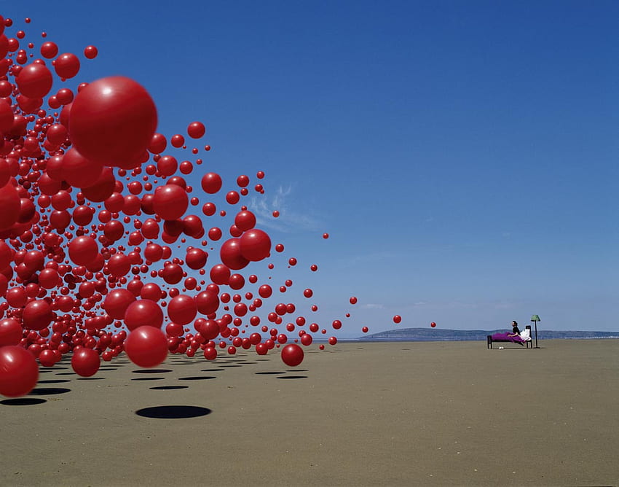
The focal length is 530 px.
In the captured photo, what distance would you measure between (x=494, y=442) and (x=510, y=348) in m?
23.7

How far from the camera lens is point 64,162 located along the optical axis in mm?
4137

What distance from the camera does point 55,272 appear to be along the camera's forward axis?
626cm

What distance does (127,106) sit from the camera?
292cm

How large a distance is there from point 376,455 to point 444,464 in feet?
2.49

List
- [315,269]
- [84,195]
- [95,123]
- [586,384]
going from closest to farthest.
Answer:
[95,123]
[84,195]
[586,384]
[315,269]

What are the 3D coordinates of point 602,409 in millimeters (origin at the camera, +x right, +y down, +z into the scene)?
(4773, 2698, 8633)

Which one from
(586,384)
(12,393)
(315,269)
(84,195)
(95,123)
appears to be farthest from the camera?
(315,269)

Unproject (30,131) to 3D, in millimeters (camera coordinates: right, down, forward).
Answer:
(-3703, -1486, 7047)

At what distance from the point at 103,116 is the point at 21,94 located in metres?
4.01

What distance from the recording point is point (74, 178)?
4.11 meters

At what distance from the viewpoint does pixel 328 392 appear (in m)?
11.1

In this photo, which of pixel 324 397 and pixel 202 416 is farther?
pixel 324 397

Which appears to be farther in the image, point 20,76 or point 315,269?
point 315,269

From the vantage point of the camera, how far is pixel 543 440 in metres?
6.51

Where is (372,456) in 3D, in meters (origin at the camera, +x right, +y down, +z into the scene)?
(0.69, 2.33, 5.79)

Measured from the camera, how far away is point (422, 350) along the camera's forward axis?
31.4 metres

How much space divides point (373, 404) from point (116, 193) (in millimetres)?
5881

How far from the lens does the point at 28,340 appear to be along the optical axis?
1145cm

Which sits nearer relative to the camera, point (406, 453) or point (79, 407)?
point (406, 453)

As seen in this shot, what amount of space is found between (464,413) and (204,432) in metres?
4.05

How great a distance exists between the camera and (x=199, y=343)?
16.9 m

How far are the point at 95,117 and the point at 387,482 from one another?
3.99m
